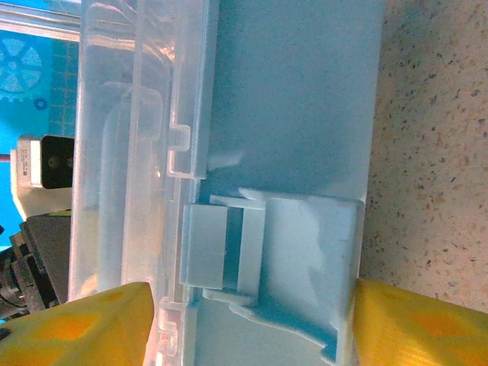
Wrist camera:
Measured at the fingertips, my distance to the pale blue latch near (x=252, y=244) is 17 mm.
